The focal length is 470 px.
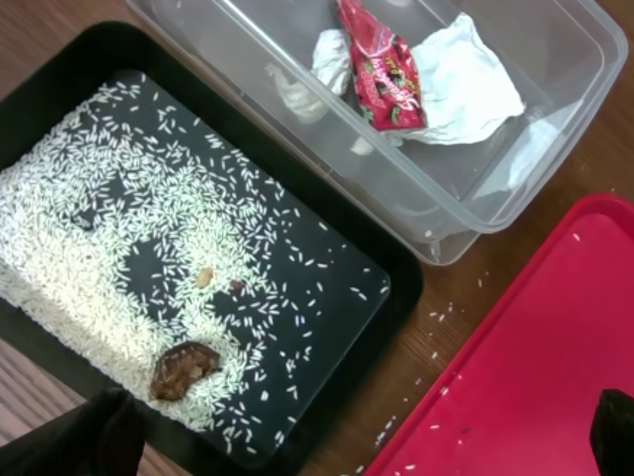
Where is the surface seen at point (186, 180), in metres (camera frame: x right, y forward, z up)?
(-0.089, 0.337, 0.039)

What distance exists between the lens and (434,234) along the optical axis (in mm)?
353

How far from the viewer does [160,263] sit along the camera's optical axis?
0.32 metres

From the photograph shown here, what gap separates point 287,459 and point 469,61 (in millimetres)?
325

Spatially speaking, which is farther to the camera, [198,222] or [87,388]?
[198,222]

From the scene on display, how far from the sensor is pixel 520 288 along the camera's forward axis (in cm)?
36.1

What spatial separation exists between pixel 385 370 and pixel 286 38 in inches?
10.32

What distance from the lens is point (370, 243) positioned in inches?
13.16

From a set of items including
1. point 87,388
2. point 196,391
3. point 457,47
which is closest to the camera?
point 87,388

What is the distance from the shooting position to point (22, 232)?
1.034ft

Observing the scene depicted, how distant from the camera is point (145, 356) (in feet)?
1.02

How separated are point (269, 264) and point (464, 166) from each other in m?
0.17

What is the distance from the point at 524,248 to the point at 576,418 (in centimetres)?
14.2

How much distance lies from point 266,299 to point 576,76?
276 mm

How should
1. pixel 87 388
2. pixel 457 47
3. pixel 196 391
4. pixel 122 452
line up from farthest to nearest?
pixel 457 47 → pixel 196 391 → pixel 87 388 → pixel 122 452

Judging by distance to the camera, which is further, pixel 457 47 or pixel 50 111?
pixel 457 47

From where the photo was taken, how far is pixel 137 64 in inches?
13.44

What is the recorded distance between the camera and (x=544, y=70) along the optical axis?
0.36 metres

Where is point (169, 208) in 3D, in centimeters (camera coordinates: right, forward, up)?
(-9.9, 33.2, 2.0)

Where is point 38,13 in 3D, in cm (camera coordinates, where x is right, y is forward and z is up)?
(-19.0, 34.6, 15.3)

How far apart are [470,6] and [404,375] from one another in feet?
0.97

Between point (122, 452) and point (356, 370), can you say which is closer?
point (122, 452)

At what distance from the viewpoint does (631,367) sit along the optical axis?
365 mm
